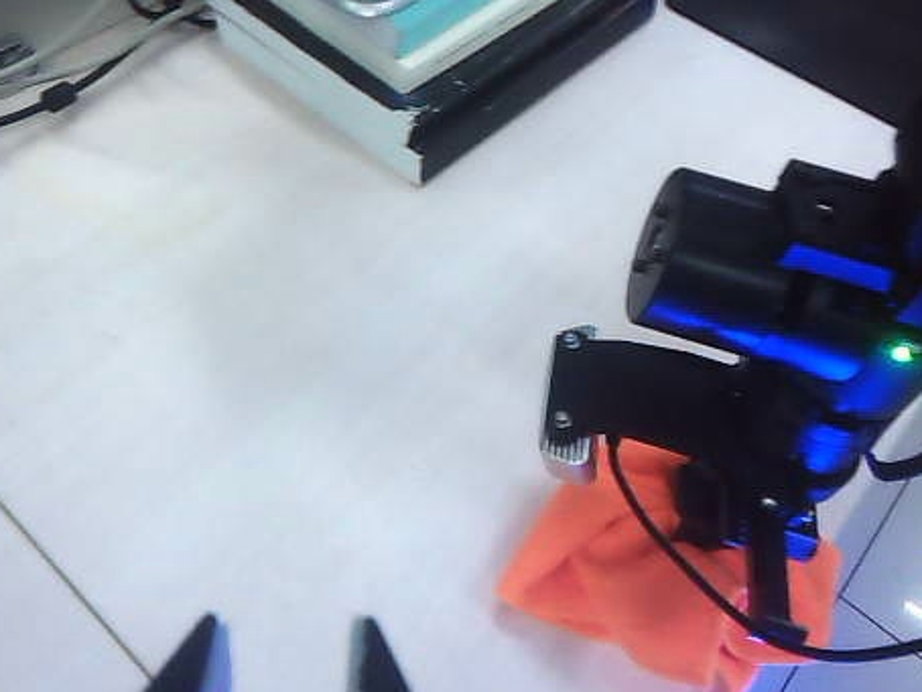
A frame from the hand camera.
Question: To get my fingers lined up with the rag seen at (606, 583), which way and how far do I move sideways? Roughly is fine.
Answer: Right by 0.11 meters

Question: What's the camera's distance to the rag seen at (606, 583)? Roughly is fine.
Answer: 0.43 meters

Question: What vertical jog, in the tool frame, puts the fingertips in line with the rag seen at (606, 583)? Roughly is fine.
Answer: Down by 0.26 meters

